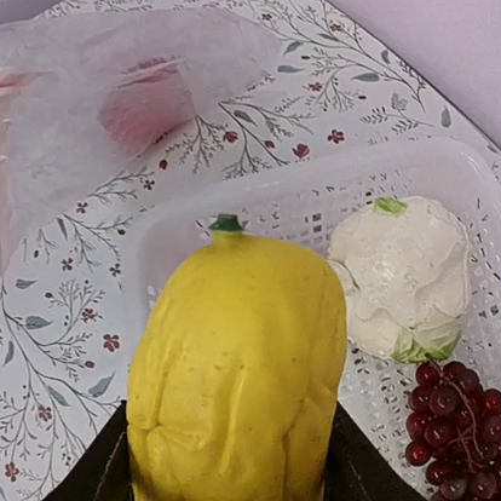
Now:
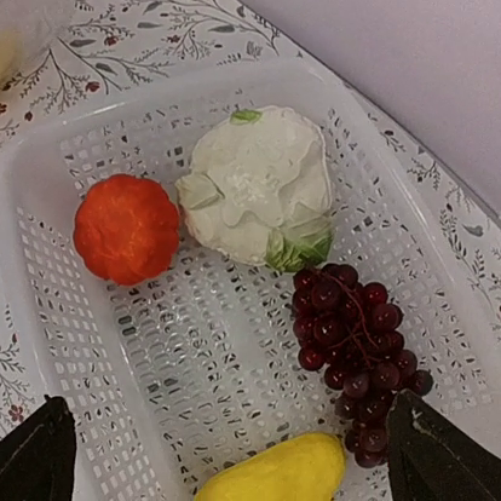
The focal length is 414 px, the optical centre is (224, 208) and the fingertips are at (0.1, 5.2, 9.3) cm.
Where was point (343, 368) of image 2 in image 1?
[445, 466]
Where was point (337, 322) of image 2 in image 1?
[449, 425]
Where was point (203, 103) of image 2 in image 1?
[348, 184]
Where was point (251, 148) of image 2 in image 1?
[392, 243]
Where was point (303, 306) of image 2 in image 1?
[419, 404]
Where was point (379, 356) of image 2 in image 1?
[482, 463]
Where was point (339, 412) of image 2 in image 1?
out of view
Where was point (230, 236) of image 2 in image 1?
[360, 329]
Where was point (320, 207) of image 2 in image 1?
[453, 311]
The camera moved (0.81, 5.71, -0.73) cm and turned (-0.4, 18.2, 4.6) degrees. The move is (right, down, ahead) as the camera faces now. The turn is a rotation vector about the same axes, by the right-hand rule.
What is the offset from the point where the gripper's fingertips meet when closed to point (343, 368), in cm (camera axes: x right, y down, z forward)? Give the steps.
In image 1: (445, 466)
Lens distortion: too large to triangulate
Depth ≈ 27.7 cm
Right of the camera ≈ 8.6 cm
Down from the camera ≈ 11.6 cm
From the fingertips = (right, down, depth) - fingertips = (8.6, 11.6, 27.7) - (0.1, 5.2, 9.3) = (8.5, 6.4, 18.4) cm
Between the fingers? no
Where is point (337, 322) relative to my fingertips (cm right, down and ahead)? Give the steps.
In image 1: (449, 425)
Lens distortion: too large to triangulate
Depth ≈ 26.7 cm
Right of the camera ≈ 7.6 cm
Down from the camera ≈ 7.8 cm
From the fingertips = (right, down, depth) - fingertips = (7.6, 7.8, 26.7) - (0.1, 5.2, 9.3) = (7.5, 2.6, 17.4) cm
Between the fingers? no
